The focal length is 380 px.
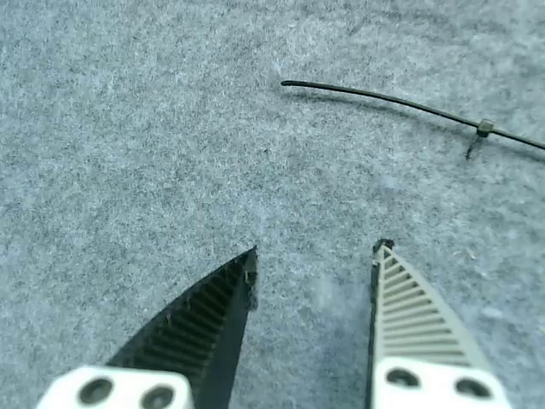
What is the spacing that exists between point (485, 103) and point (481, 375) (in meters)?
0.096

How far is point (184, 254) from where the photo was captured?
0.543ft

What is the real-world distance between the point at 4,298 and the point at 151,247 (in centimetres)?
9.4

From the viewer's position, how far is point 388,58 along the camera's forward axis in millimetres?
146

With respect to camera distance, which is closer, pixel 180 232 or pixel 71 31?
pixel 180 232

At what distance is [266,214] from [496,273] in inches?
3.23

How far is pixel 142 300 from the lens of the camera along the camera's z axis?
16.9cm

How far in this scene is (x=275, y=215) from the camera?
0.502ft

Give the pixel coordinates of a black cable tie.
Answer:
[400,102]

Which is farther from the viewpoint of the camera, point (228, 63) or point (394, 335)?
point (228, 63)

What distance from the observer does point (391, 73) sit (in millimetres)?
145

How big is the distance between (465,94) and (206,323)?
114mm

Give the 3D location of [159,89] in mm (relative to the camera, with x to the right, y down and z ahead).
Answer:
(-54, -55, 185)

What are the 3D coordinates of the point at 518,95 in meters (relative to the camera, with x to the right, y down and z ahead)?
(0.082, -0.036, 0.128)

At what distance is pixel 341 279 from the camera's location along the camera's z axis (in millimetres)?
140

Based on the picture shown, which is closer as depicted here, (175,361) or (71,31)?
(175,361)

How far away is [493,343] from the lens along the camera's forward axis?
0.394 ft

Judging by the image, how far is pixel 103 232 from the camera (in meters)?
0.183
